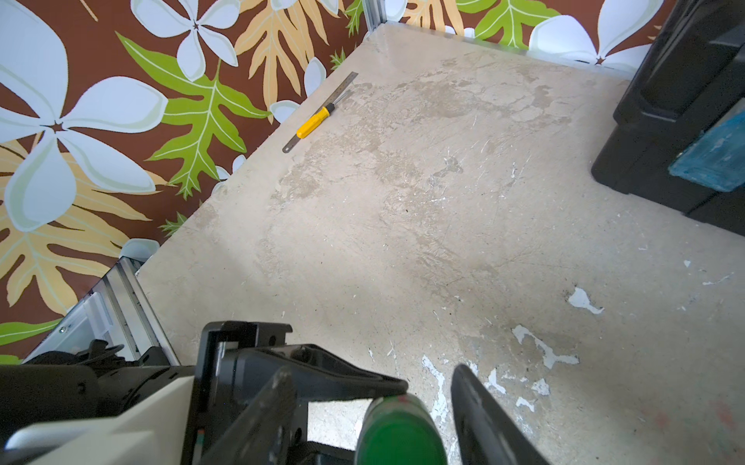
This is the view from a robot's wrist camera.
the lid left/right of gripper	right
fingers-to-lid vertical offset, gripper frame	down 13 mm
